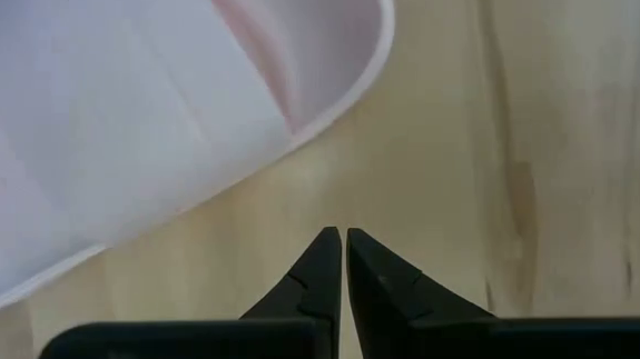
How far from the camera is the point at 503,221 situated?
152 mm

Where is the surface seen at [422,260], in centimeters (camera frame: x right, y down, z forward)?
(4.4, 3.5, 15.7)

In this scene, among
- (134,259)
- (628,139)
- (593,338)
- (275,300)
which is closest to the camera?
(593,338)

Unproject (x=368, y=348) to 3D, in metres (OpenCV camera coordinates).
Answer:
(0.011, 0.039, 0.083)

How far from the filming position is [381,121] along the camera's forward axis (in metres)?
0.15

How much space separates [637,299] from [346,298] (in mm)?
120

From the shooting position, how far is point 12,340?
7.08 inches

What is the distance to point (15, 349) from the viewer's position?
180 mm

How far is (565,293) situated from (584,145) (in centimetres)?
6.3

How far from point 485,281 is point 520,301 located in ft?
0.06

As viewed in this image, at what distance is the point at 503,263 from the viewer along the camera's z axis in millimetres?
153

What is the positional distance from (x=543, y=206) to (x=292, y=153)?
0.354ft

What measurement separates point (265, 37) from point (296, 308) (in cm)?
12.7

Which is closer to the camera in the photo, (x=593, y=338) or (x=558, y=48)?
(x=593, y=338)

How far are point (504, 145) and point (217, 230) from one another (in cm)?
13.0

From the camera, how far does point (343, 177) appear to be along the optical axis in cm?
15.8

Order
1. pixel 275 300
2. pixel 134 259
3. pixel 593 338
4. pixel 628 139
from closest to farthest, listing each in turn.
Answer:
pixel 593 338, pixel 275 300, pixel 628 139, pixel 134 259

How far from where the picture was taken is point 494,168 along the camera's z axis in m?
0.15

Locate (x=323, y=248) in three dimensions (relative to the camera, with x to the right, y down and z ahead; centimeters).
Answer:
(0.1, 1.7, 8.8)

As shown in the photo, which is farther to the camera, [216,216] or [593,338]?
[216,216]

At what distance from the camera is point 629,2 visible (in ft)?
0.47

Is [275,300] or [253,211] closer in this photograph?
[275,300]

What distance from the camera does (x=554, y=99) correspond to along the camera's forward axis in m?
0.15
